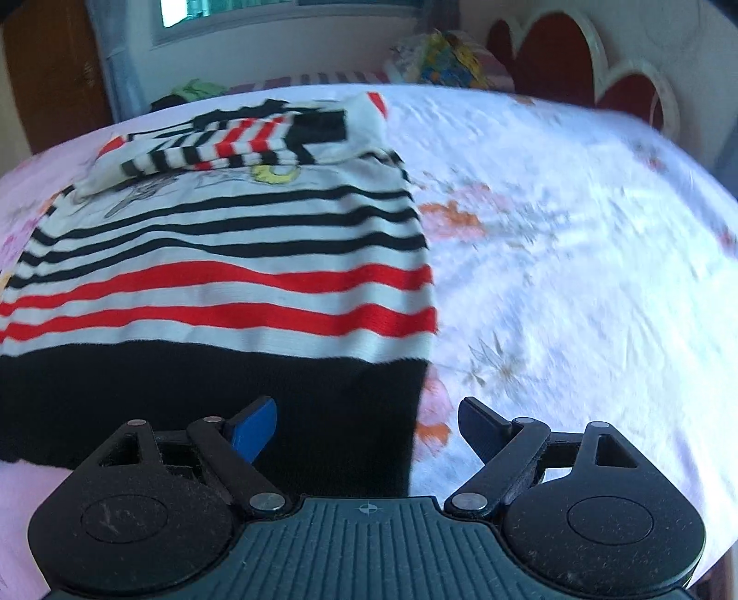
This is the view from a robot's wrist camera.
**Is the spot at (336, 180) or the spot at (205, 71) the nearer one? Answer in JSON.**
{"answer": "spot at (336, 180)"}

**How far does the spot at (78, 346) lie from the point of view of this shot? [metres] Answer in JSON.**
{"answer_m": 0.191}

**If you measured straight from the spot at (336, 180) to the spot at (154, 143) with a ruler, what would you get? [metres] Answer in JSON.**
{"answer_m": 0.338}

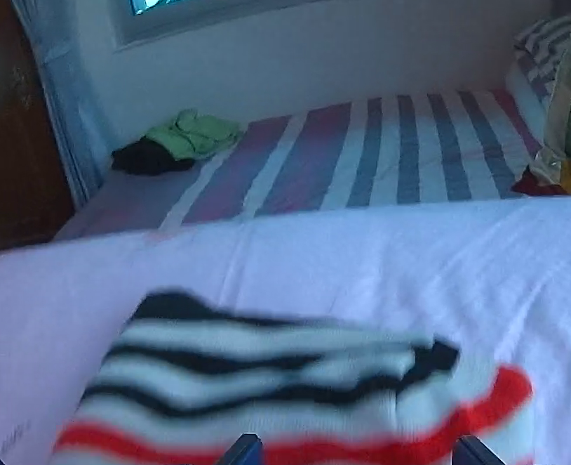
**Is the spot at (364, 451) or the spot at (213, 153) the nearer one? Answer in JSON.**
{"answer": "spot at (364, 451)"}

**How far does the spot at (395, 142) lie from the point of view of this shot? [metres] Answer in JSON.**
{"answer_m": 1.313}

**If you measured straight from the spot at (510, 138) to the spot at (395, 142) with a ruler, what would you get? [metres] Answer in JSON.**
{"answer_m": 0.292}

